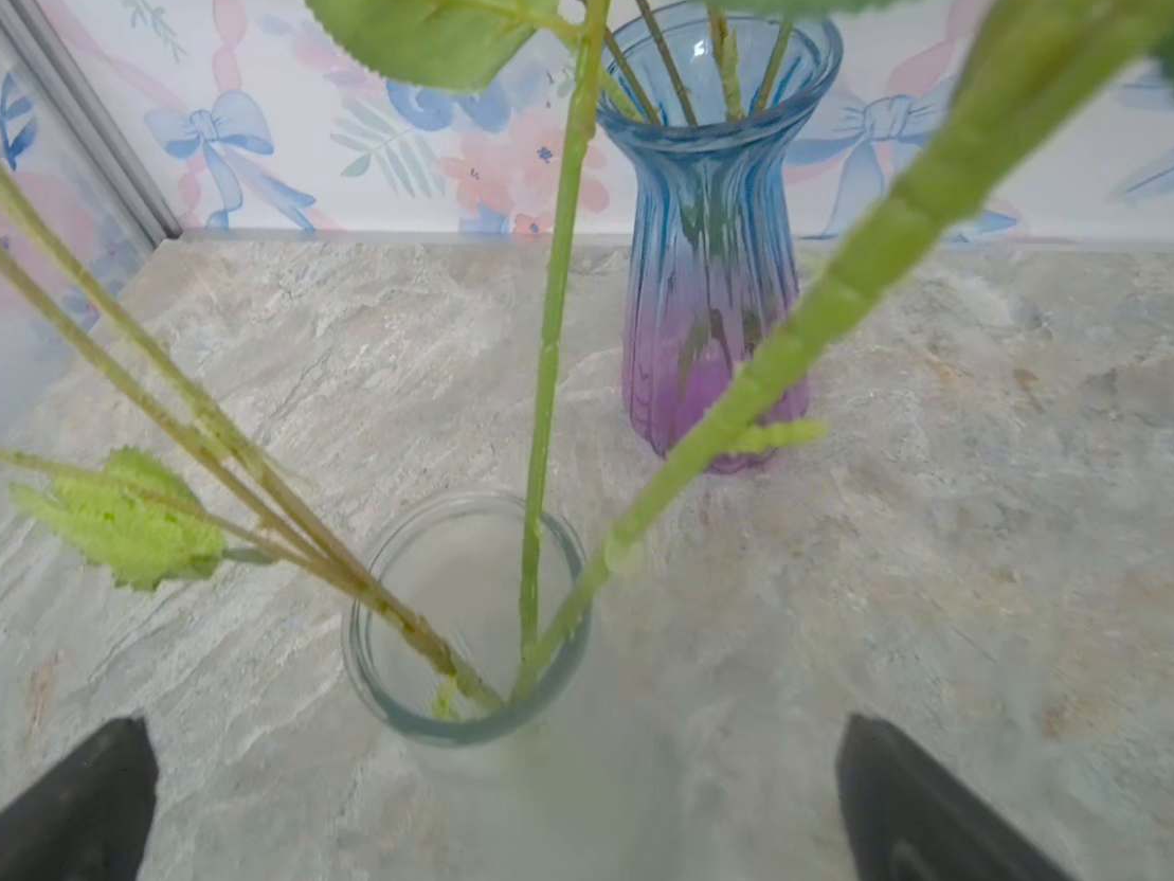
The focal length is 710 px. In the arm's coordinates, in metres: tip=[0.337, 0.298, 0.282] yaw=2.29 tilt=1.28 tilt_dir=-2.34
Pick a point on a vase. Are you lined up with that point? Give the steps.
Vase: at (709, 257)
Going straight down, the gripper lands: below the picture
Offset right in the picture ≈ 0.075 m
Offset up in the picture ≈ 0.235 m
Picture right, in the arm's axes = (cos(yaw), sin(yaw)) = (cos(2.29), sin(2.29)) = (-0.659, 0.752)
Picture up, in the arm's axes = (-sin(yaw), cos(yaw)) = (-0.752, -0.659)
Move = offset right × picture right + offset up × picture up = 0.075 × (-0.659, 0.752) + 0.235 × (-0.752, -0.659) = (-0.226, -0.098) m
Goal = tip + move = (0.337, 0.298) + (-0.226, -0.098) = (0.111, 0.200) m
Length of the move = √((-0.226)² + (-0.098)²) = 0.246 m
Lined up (within 0.02 m)? 0.246 ≥ 0.02, so no
